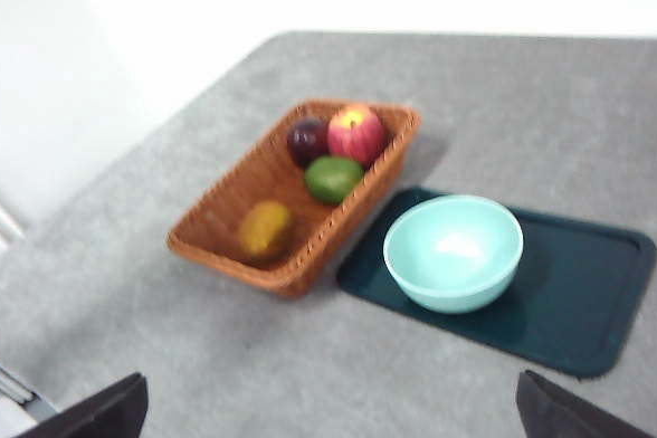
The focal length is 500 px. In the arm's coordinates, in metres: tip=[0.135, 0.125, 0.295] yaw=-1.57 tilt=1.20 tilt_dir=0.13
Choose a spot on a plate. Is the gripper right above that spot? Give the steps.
Plate: at (591, 291)
Going straight down, the gripper lands: below the picture
Error right in the picture: about 0.146 m
Error up in the picture: about 0.236 m
Picture right, in the arm's axes = (cos(yaw), sin(yaw)) = (cos(-1.57), sin(-1.57)) = (0.001, -1.000)
Picture up, in the arm's axes = (-sin(yaw), cos(yaw)) = (1.000, 0.001)
Move = error right * picture right + error up * picture up = 0.146 * (0.001, -1.000) + 0.236 * (1.000, 0.001) = (0.236, -0.146) m
Goal = tip + move = (0.135, 0.125) + (0.236, -0.146) = (0.371, -0.021) m
Length of the move = sqrt(0.236^2 + (-0.146)^2) = 0.278 m
Lined up (within 0.02 m)? 0.278 >= 0.02, so no
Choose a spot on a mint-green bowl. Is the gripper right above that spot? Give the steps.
Mint-green bowl: at (454, 253)
Going straight down, the gripper lands: below the picture
Error right in the picture: about 0.041 m
Error up in the picture: about 0.301 m
Picture right, in the arm's axes = (cos(yaw), sin(yaw)) = (cos(-1.57), sin(-1.57)) = (0.001, -1.000)
Picture up, in the arm's axes = (-sin(yaw), cos(yaw)) = (1.000, 0.001)
Move = error right * picture right + error up * picture up = 0.041 * (0.001, -1.000) + 0.301 * (1.000, 0.001) = (0.301, -0.041) m
Goal = tip + move = (0.135, 0.125) + (0.301, -0.041) = (0.436, 0.084) m
Length of the move = sqrt(0.301^2 + (-0.041)^2) = 0.304 m
Lined up (within 0.02 m)? 0.304 >= 0.02, so no
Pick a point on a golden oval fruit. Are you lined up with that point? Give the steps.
Golden oval fruit: at (265, 229)
Going straight down, the gripper lands: below the picture
Error right in the picture: about -0.145 m
Error up in the picture: about 0.351 m
Picture right, in the arm's axes = (cos(yaw), sin(yaw)) = (cos(-1.57), sin(-1.57)) = (0.001, -1.000)
Picture up, in the arm's axes = (-sin(yaw), cos(yaw)) = (1.000, 0.001)
Move = error right * picture right + error up * picture up = -0.145 * (0.001, -1.000) + 0.351 * (1.000, 0.001) = (0.351, 0.145) m
Goal = tip + move = (0.135, 0.125) + (0.351, 0.145) = (0.486, 0.270) m
Length of the move = sqrt(0.351^2 + 0.145^2) = 0.380 m
Lined up (within 0.02 m)? 0.380 >= 0.02, so no
